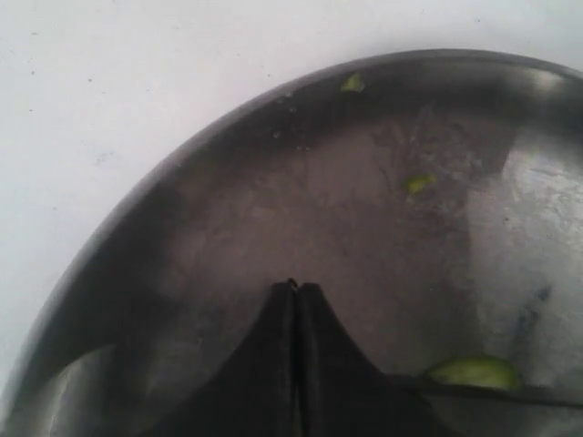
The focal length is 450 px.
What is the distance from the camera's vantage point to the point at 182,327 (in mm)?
128

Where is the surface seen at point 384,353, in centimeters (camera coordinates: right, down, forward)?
(2.9, 4.8, 13.9)

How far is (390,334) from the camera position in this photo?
0.460 feet

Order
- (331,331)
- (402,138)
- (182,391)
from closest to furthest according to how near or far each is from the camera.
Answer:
(331,331)
(182,391)
(402,138)

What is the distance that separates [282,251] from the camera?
137mm

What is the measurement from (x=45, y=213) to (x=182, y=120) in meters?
0.050

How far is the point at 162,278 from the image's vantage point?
12.9 centimetres

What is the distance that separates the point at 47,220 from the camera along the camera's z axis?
13.4 centimetres

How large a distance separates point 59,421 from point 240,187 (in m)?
0.077

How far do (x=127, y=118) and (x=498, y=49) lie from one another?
14.0 cm

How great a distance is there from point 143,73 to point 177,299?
2.96 inches

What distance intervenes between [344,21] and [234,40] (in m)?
0.042

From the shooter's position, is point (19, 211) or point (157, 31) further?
point (157, 31)

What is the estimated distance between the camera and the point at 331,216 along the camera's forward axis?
143mm

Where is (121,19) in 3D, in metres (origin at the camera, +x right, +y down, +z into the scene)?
(-0.057, -0.060, 0.153)

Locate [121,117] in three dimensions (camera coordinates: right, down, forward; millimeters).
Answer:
(-54, -26, 145)

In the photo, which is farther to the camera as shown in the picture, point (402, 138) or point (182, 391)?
point (402, 138)

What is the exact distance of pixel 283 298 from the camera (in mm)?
106

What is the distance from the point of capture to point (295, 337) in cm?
9.2

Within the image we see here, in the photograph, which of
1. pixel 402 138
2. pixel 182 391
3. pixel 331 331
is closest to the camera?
pixel 331 331

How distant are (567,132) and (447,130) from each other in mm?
43

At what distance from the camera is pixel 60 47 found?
0.147 m

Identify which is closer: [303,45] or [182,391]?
[182,391]
